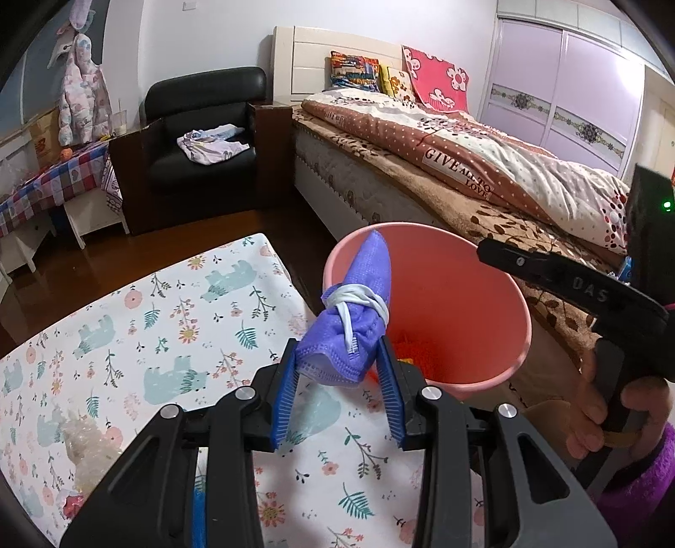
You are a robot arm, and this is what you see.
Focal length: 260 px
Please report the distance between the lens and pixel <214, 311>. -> 0.233 m
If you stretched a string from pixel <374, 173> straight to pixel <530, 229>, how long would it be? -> 0.429 m
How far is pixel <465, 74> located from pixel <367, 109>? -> 1.986 m
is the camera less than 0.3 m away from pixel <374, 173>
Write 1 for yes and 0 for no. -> 0
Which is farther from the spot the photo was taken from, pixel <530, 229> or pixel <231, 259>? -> pixel <530, 229>
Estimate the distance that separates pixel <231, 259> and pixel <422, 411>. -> 0.262 m
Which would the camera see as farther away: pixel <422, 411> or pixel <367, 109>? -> pixel <367, 109>
